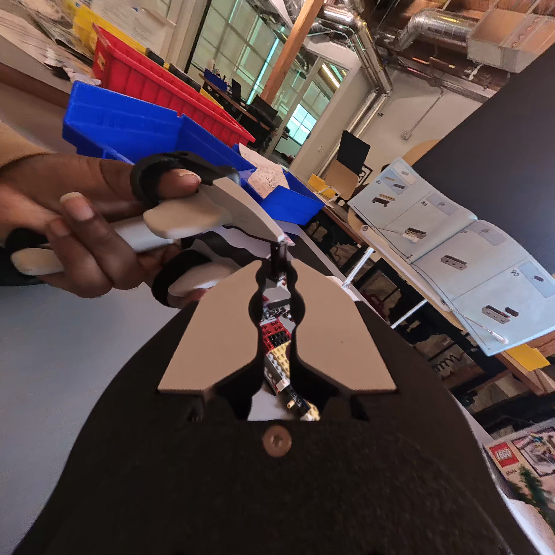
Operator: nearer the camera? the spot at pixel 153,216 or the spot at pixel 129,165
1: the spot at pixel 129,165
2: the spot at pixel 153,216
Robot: 2
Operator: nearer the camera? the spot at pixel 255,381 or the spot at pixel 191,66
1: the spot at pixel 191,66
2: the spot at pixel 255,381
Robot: 2
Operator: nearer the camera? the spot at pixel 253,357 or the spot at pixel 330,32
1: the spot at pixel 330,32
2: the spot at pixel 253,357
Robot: 2
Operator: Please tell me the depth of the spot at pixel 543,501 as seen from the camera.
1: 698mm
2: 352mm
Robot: 2
